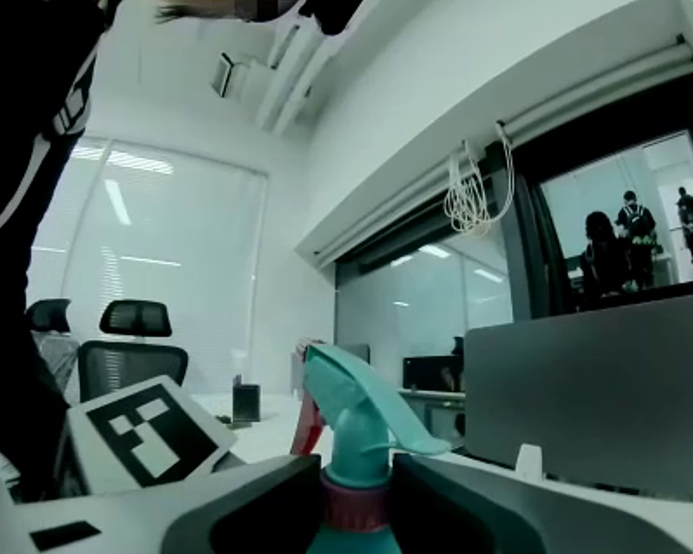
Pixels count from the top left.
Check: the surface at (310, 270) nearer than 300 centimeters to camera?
Yes.
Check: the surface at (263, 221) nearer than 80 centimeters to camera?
No.
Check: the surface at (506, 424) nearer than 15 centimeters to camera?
No.
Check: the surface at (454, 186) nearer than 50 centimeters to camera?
No.
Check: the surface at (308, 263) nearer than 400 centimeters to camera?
Yes.
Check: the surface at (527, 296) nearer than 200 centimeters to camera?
Yes.
